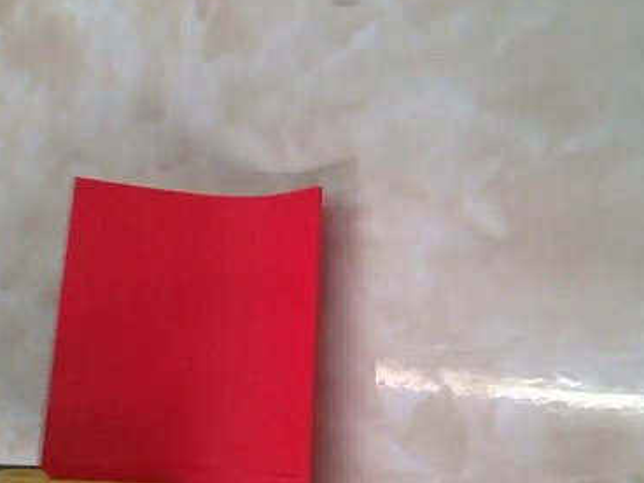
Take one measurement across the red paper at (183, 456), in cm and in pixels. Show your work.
True size ≈ 8.8 cm
Opposite edges: (42, 450), (308, 462)
Size in pixels = sqrt((308 - 42)^2 + (462 - 450)^2) = 266 px
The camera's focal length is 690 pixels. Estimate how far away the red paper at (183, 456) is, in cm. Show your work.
Distance from the camera = focal length * true size / size in pixels = 690 * 8.8 / 266 = 22.8 cm
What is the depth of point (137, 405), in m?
0.231
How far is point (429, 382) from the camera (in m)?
0.219
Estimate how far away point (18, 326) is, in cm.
34.5
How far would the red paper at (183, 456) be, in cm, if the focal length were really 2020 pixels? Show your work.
Distance from the camera = focal length * true size / size in pixels = 2020 * 8.8 / 266 = 66.8 cm
